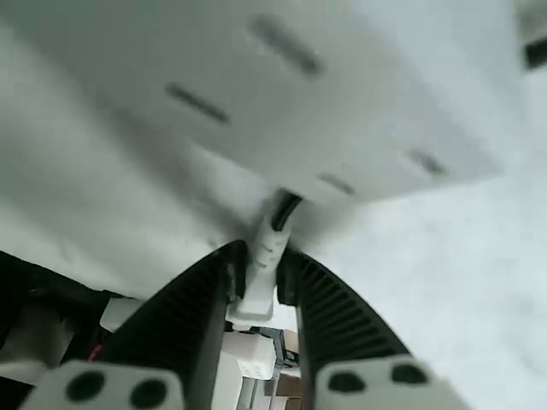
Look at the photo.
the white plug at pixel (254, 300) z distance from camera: 13.0 cm
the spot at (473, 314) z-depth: 12.9 cm
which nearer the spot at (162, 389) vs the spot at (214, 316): The spot at (162, 389)
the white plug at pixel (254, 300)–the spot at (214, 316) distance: 3.2 cm
